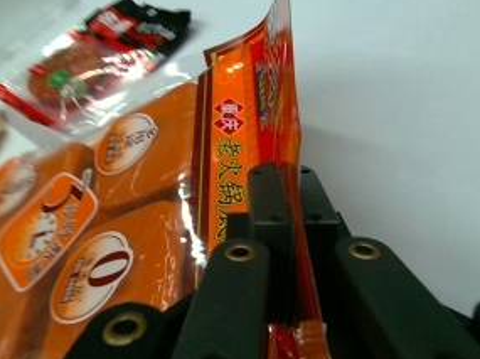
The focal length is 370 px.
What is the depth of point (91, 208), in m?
0.19
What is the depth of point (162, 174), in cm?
18.0
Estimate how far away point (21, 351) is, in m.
0.16
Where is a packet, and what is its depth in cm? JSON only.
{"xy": [120, 44], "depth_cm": 29.9}
